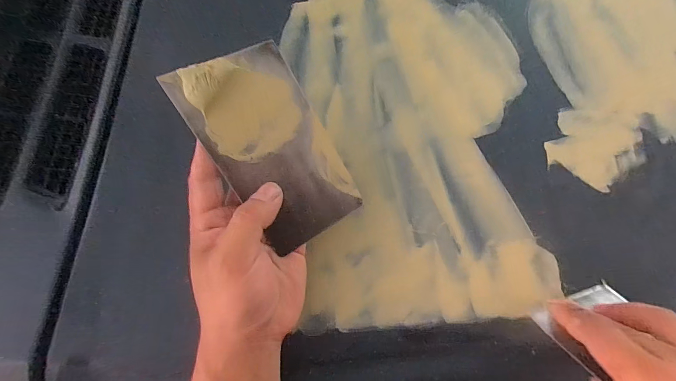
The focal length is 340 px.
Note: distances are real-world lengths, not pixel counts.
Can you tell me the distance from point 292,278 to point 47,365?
0.651ft

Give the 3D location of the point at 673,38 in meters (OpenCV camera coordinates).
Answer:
(0.337, -0.152, 0.336)

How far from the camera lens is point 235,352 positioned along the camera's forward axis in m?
0.203

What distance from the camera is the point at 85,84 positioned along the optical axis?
31.6 cm

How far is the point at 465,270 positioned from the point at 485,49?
0.211 m

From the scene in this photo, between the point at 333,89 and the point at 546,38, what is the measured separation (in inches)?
8.54

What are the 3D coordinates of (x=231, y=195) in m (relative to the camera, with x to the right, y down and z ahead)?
(-0.072, 0.003, 0.228)

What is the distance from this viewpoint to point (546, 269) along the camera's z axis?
278mm

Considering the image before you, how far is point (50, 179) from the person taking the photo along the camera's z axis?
0.961 ft

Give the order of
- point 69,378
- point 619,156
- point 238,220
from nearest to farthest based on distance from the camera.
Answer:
point 238,220
point 69,378
point 619,156

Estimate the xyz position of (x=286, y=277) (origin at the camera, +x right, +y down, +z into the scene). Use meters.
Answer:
(-0.037, 0.062, 0.236)

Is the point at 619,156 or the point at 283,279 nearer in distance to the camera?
the point at 283,279

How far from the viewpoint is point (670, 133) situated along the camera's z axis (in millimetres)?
314

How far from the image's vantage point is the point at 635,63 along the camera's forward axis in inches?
12.96

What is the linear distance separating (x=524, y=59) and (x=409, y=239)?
20.9cm

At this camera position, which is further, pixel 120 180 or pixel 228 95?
pixel 120 180

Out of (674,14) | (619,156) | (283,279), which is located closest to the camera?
(283,279)

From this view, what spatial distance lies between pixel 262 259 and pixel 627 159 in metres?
0.332

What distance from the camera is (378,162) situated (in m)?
0.293

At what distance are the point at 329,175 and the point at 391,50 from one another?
0.508 feet

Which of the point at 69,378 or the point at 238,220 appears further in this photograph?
the point at 69,378

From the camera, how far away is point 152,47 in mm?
317

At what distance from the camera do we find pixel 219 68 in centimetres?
20.7
